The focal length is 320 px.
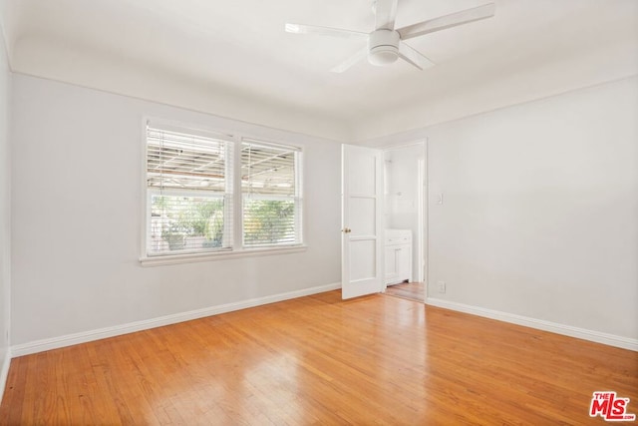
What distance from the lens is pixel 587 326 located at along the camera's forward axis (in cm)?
289

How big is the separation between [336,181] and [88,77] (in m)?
3.24

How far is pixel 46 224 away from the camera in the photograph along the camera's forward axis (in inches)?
106

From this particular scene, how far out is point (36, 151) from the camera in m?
2.68

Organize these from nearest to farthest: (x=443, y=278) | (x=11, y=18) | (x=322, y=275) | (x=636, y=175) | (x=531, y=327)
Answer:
(x=11, y=18) → (x=636, y=175) → (x=531, y=327) → (x=443, y=278) → (x=322, y=275)

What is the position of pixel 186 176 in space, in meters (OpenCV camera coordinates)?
(-1.46, -0.41, 3.51)

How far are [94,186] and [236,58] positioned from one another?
1.77 m

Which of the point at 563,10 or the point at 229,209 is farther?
the point at 229,209

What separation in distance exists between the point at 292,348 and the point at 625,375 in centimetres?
245

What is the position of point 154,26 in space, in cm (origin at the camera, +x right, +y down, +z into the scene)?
(-129, -146, 248)

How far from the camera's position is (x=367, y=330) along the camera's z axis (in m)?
3.17

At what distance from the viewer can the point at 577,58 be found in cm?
292

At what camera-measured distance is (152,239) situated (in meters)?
3.29

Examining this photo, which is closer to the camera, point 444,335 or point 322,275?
point 444,335

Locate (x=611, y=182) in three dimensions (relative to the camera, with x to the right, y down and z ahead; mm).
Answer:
(2566, -271, 2781)

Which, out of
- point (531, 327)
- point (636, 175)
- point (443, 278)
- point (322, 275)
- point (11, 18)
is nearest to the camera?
point (11, 18)

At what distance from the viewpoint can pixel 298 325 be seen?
130 inches

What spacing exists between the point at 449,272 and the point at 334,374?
7.43 ft

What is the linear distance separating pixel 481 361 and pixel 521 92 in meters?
2.68

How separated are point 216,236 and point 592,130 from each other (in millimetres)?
3945

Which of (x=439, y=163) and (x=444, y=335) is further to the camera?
(x=439, y=163)

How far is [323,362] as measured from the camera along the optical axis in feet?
8.10

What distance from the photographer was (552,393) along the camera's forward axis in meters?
2.02
